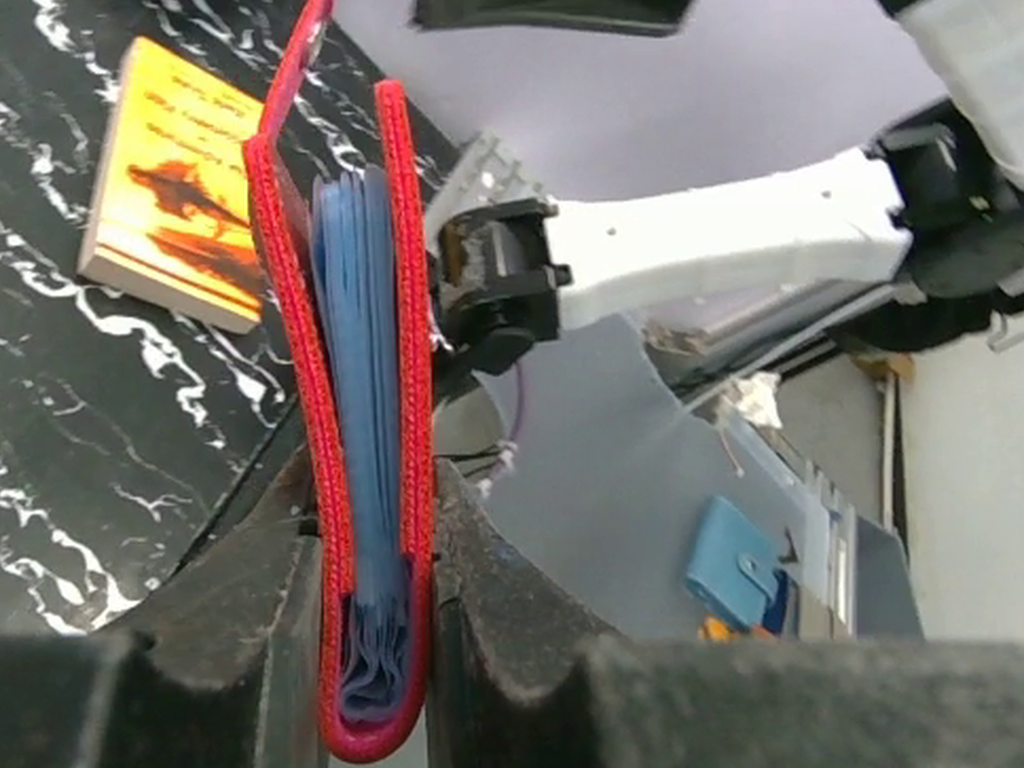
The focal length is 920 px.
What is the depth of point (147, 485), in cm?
47.9
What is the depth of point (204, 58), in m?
0.650
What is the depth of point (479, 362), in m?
0.562
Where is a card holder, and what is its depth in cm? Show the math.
Position in the image: (343, 250)
Endpoints: (297, 378), (429, 361)
Size in pixels = √((429 − 297)² + (378 − 361)²) = 133 px
Actual size ≈ 1.6 cm
Distance from the camera = focal length × actual size ÷ size in pixels = 920 × 1.6 ÷ 133 = 11.1 cm
